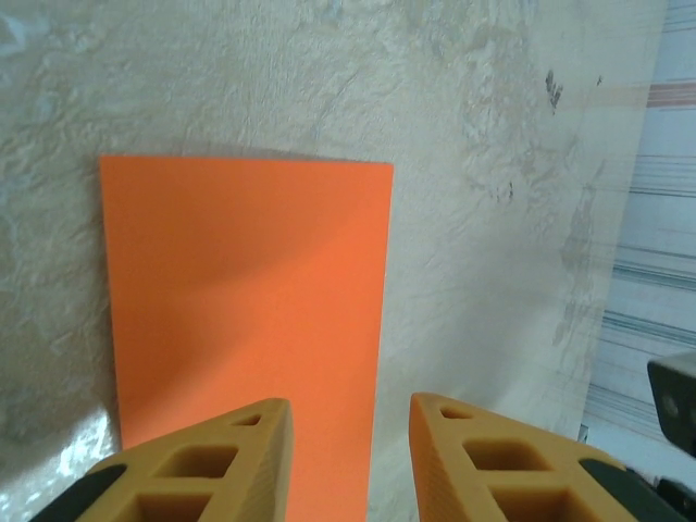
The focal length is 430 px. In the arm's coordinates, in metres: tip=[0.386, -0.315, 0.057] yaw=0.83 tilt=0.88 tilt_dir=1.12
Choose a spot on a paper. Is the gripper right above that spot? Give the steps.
Paper: pixel (245, 294)
Spot straight below the gripper: (243, 360)
Error right in the image ≈ 0.002 m
Error up in the image ≈ 0.019 m
Image right, in the arm's axes = (cos(yaw), sin(yaw)) = (cos(0.83), sin(0.83)) = (0.675, 0.738)
Image up, in the arm's axes = (-sin(yaw), cos(yaw)) = (-0.738, 0.675)
Move = error right · image right + error up · image up = 0.002 · (0.675, 0.738) + 0.019 · (-0.738, 0.675) = (-0.013, 0.014) m
New position = tip + move = (0.386, -0.315) + (-0.013, 0.014) = (0.373, -0.301) m
Length of the move = √((-0.013)² + 0.014²) = 0.019 m
Lined up (within 0.02 m)? 0.019 < 0.02, so yes
